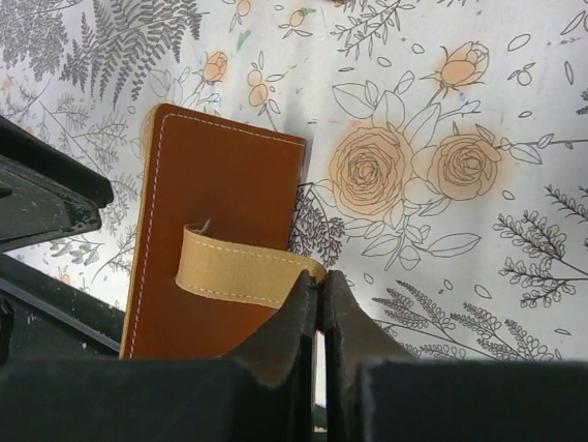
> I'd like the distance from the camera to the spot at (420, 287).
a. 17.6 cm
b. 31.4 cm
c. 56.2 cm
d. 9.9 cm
a
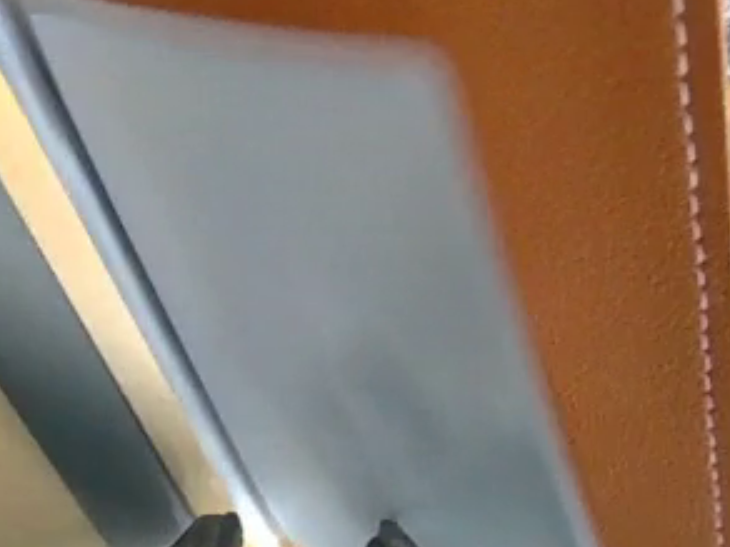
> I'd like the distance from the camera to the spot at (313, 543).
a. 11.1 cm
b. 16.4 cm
b
